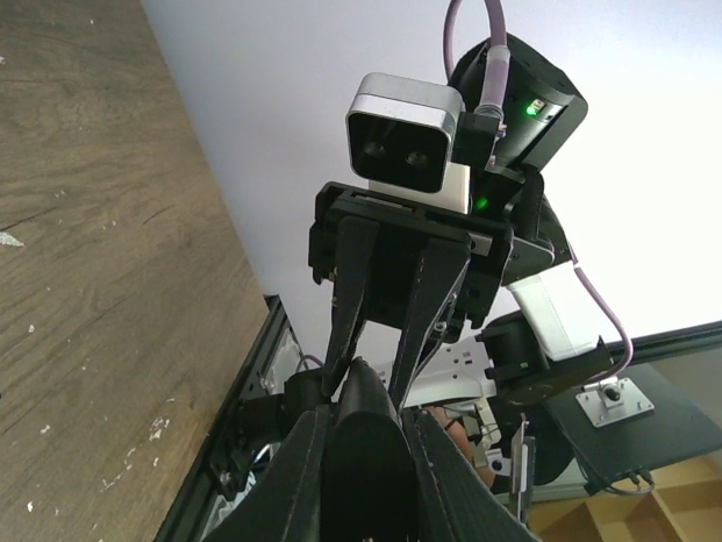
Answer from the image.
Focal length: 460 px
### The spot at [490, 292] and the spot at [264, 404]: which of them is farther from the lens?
spot at [264, 404]

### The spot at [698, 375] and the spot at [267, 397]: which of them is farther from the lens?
spot at [698, 375]

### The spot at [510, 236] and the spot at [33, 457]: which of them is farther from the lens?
spot at [33, 457]

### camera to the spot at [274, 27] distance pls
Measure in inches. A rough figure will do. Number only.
28

